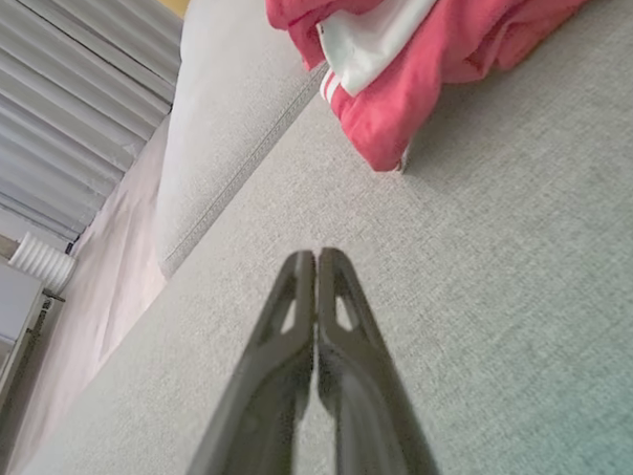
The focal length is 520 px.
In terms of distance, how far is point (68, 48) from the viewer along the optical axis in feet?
10.877

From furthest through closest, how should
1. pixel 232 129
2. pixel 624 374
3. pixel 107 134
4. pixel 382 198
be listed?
pixel 107 134, pixel 232 129, pixel 382 198, pixel 624 374

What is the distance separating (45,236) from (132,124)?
3.694 ft

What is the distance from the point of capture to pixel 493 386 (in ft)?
0.495

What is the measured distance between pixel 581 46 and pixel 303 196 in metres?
0.160

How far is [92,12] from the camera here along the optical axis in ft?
10.621

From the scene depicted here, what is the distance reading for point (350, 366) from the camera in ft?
0.246

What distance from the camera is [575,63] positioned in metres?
0.187

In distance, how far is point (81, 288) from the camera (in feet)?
9.306

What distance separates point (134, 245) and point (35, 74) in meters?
1.829

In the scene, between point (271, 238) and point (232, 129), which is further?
point (232, 129)

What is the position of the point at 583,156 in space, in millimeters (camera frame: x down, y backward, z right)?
(-26, -165, 86)

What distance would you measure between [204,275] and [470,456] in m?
0.253

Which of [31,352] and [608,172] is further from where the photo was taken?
[31,352]

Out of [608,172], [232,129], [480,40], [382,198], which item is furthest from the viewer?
[232,129]

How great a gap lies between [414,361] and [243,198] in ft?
0.838

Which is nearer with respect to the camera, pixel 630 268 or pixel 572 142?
pixel 630 268

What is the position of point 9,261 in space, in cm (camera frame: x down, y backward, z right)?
(14.7, -311.4, -187.2)

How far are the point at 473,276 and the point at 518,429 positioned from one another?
52 mm

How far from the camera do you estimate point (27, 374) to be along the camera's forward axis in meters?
2.808

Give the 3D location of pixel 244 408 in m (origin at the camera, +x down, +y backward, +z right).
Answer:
(0.023, -0.068, -0.009)

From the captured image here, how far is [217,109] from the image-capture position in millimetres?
687

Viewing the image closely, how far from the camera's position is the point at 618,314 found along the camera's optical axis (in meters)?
0.135
